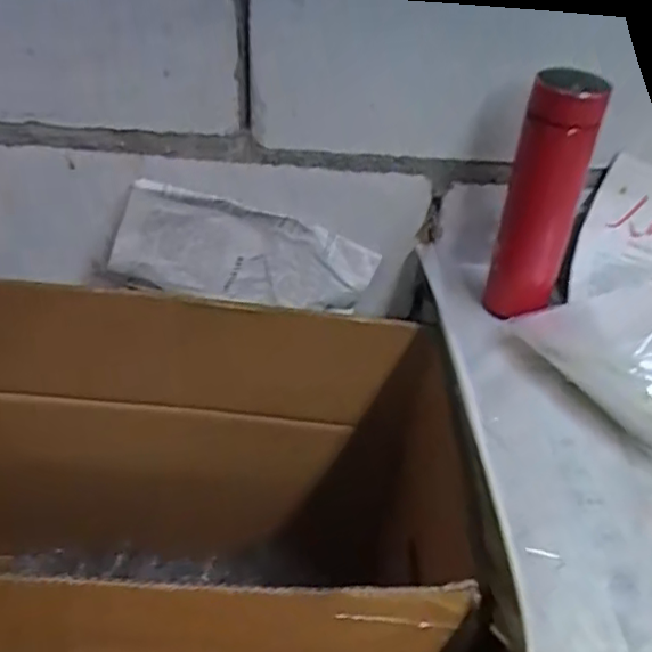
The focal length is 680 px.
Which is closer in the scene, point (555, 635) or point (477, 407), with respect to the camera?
point (555, 635)

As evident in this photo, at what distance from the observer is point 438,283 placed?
76.8 centimetres

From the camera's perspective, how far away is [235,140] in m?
0.761

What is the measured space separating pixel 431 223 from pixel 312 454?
1.041 feet

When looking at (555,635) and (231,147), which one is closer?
(555,635)

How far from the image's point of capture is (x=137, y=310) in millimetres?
713

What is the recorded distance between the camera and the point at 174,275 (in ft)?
2.448

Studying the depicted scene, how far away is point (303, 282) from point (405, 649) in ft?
1.427

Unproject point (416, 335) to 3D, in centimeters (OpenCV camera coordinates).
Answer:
(9.9, 1.1, 74.2)

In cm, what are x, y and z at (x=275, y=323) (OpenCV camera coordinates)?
(-5.5, -0.3, 74.0)

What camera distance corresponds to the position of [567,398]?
600 millimetres

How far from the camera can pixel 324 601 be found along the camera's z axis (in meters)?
0.452

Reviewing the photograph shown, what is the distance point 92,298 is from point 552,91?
47.5 centimetres

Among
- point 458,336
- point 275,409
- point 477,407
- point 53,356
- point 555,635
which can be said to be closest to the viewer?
point 555,635

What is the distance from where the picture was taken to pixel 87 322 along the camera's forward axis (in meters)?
0.714

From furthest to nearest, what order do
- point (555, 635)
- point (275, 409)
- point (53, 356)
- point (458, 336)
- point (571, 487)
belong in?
point (275, 409) → point (53, 356) → point (458, 336) → point (571, 487) → point (555, 635)

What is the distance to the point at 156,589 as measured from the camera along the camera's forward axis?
432mm

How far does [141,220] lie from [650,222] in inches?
21.50

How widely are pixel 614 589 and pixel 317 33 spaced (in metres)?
0.594

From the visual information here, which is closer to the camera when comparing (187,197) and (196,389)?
(187,197)

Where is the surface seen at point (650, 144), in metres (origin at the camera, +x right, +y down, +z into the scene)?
(0.348, -0.195, 0.731)

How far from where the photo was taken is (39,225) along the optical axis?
0.828 m

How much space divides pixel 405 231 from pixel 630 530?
41.3 centimetres
